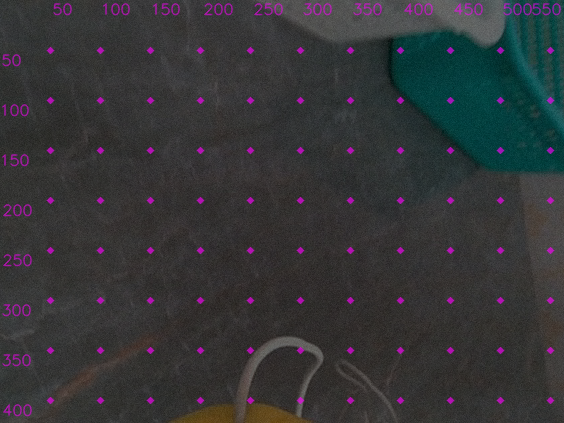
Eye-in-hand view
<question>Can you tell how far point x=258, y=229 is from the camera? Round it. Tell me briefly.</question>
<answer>Roughly 30 cm.</answer>
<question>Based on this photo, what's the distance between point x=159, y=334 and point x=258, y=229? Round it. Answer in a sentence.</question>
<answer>It comes to 9 cm.</answer>
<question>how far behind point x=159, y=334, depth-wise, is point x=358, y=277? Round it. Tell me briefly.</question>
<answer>Around 13 cm, I think.</answer>
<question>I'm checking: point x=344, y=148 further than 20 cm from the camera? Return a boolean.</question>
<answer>true</answer>
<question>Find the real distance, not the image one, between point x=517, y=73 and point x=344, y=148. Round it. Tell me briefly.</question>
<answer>Looks like 12 cm.</answer>
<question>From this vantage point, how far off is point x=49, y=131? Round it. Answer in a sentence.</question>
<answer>I'd say 21 cm.</answer>
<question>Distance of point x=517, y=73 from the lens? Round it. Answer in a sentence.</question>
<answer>It's about 36 cm away.</answer>
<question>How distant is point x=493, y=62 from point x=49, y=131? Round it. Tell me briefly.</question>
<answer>Just about 29 cm.</answer>
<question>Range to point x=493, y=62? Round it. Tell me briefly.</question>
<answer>37 cm.</answer>
